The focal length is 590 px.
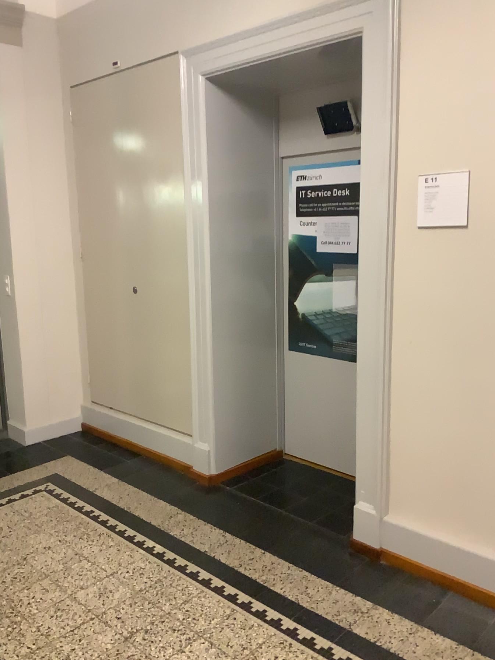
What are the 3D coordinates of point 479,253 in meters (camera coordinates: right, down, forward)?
(0.91, -0.30, 2.28)

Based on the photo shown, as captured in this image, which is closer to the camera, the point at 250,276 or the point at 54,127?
the point at 250,276

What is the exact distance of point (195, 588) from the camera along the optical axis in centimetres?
255

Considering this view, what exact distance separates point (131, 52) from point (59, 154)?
992 mm

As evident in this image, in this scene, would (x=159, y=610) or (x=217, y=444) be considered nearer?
(x=159, y=610)

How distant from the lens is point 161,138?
137 inches

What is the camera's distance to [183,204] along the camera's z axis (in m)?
3.41

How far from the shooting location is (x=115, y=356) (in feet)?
13.8

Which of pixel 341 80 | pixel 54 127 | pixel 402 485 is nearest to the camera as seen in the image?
pixel 402 485

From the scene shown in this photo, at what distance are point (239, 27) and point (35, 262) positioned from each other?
2.20 metres

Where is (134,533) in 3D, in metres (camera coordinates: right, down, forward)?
(-0.57, 1.02, 2.99)

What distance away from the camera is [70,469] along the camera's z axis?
12.4 feet

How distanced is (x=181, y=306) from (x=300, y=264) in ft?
2.63

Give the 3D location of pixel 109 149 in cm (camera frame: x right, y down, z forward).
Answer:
(-92, -121, 391)

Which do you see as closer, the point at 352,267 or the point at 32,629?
the point at 32,629

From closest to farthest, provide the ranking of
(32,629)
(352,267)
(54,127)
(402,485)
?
(32,629), (402,485), (352,267), (54,127)

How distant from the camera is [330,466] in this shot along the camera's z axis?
377 cm

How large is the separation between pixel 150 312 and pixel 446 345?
6.62ft

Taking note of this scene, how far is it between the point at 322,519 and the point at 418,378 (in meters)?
1.04

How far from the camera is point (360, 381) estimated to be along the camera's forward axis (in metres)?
2.72

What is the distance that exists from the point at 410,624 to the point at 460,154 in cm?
183

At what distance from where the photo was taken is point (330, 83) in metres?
3.21

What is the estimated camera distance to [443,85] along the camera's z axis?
2.28 meters
